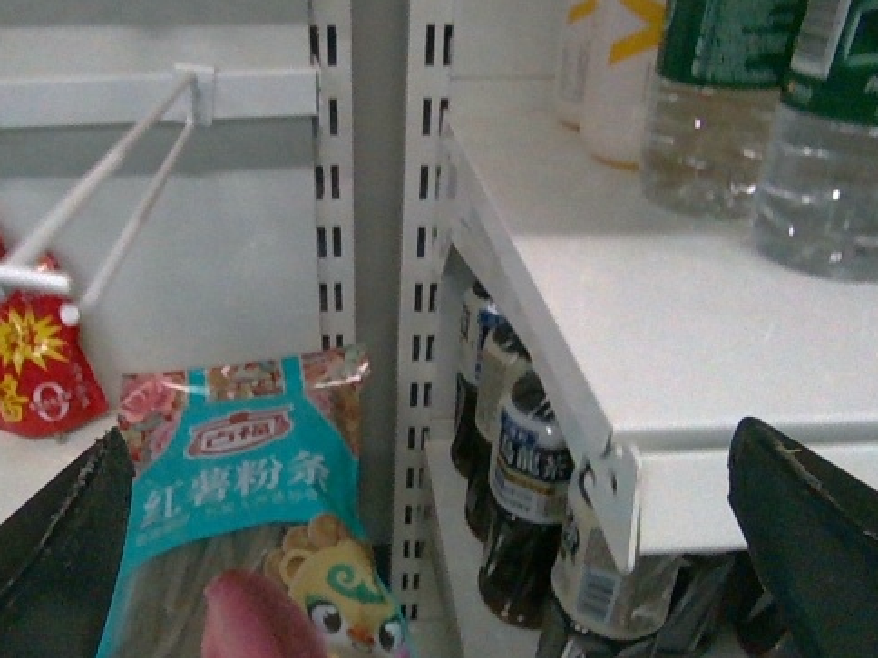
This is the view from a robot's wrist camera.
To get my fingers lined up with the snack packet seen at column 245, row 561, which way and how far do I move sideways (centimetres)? That's 7.2 centimetres to the left.
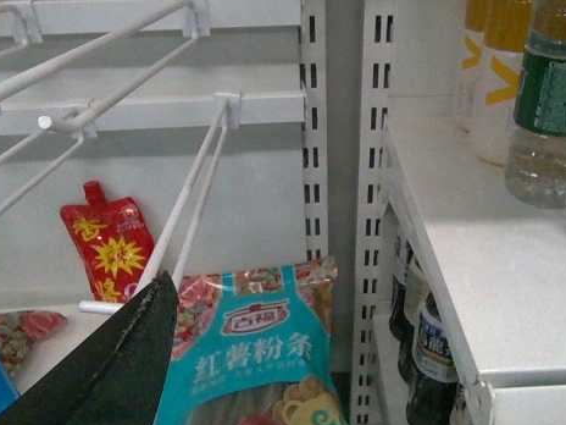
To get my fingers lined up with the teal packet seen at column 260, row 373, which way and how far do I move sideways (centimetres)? That's 7.6 centimetres to the left.
